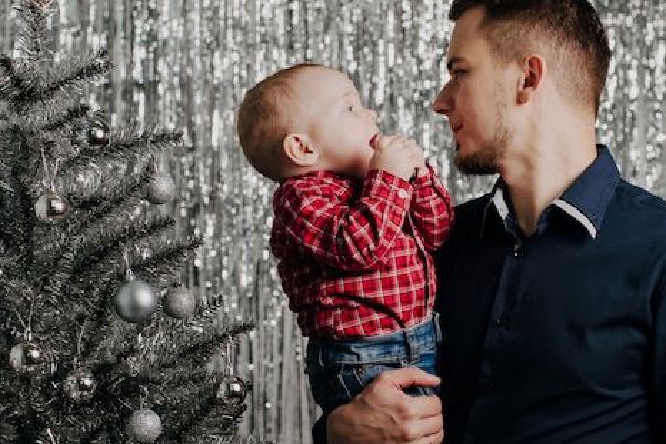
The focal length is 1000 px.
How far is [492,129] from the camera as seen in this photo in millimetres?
1534

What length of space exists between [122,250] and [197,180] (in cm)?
124

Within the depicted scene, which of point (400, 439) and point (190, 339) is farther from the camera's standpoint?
point (190, 339)

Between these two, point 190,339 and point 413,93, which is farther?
point 413,93

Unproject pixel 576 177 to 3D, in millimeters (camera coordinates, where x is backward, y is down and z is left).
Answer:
(-1510, -67, -371)

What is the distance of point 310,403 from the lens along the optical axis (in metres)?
2.80

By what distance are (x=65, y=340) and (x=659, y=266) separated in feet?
2.80

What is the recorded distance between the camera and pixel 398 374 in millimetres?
1405

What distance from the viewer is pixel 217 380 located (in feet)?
5.21

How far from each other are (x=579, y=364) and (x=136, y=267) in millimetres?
680

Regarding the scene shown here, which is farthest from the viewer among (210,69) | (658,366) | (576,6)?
(210,69)

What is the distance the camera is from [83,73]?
1478mm

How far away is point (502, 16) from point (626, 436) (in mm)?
672

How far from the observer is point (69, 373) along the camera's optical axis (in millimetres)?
1419

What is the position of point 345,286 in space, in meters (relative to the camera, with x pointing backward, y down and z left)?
(-1.46, 0.09, -0.02)

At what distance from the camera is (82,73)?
1477 mm

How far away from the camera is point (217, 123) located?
2.74m

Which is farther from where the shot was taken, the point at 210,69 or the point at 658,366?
the point at 210,69

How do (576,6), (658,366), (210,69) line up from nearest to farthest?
(658,366)
(576,6)
(210,69)

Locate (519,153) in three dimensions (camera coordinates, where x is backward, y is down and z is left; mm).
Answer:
(-1529, -106, -288)

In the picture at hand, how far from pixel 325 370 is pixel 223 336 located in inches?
8.7

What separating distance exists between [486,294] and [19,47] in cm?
79

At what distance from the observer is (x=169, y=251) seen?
1.59m
